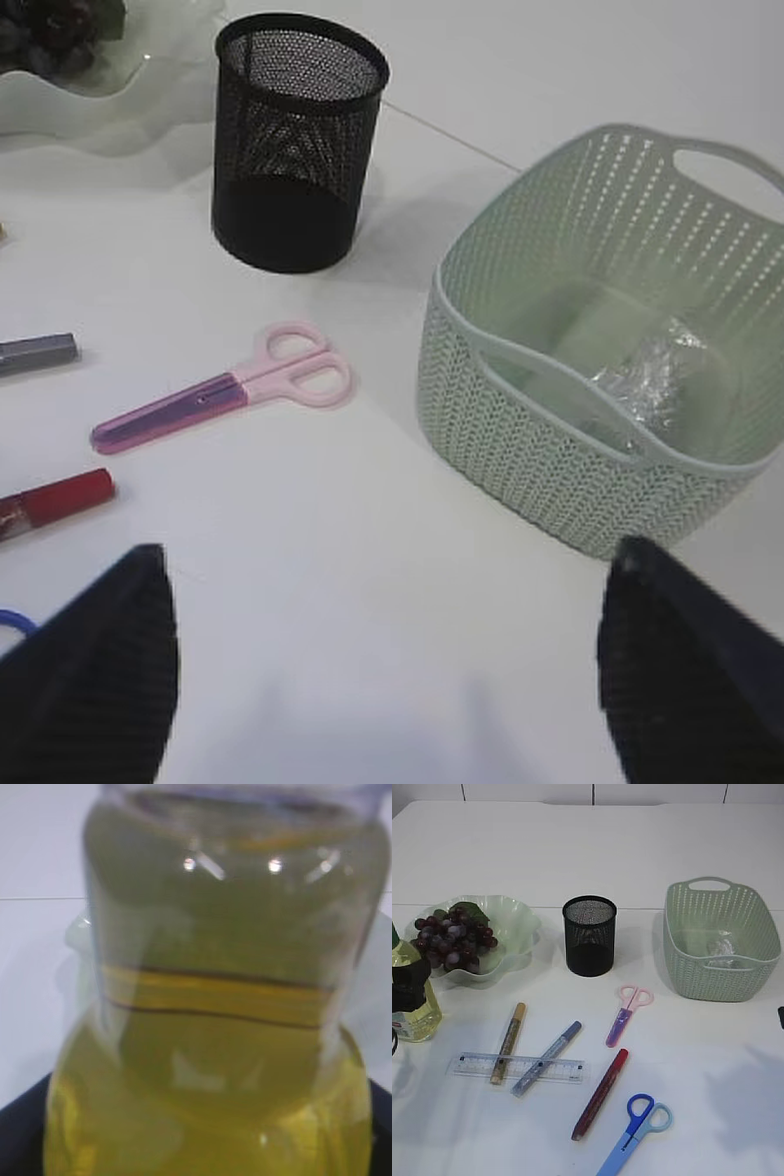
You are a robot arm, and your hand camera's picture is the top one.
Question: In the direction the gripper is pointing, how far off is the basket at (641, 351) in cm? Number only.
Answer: 27.6

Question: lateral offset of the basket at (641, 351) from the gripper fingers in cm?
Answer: right: 12.8

